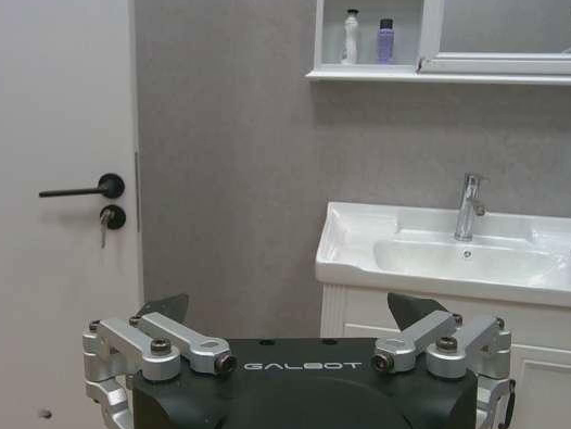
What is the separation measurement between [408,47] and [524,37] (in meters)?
0.291

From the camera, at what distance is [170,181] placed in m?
1.438

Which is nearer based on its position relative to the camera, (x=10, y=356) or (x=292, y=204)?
(x=10, y=356)

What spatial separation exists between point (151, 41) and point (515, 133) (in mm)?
1141

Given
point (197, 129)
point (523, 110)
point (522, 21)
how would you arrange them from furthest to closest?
point (197, 129) > point (523, 110) > point (522, 21)

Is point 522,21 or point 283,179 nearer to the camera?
point 522,21

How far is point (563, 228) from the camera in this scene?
1252 mm

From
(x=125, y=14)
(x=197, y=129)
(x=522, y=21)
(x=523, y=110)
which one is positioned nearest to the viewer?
(x=125, y=14)

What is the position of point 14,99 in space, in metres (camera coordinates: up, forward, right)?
(0.228, 0.810, -0.537)

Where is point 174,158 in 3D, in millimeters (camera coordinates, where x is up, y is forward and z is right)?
(191, 1416, -375)

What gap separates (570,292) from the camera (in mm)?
853

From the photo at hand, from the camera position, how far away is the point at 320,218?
4.558 feet

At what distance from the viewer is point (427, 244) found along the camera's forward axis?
123.2 centimetres

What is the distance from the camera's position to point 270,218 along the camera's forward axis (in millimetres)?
1416

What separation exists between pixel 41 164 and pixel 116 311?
0.345 m

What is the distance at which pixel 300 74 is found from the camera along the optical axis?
1.288 metres

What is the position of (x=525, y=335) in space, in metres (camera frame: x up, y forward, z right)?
(-0.248, 0.903, 0.495)

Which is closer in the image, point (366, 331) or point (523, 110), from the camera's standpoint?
point (366, 331)

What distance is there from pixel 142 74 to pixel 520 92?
3.741 feet

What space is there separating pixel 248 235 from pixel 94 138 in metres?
0.699

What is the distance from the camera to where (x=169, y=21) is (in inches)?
51.67

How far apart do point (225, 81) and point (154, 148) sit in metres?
0.330

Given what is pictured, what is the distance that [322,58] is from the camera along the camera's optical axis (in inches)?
49.65
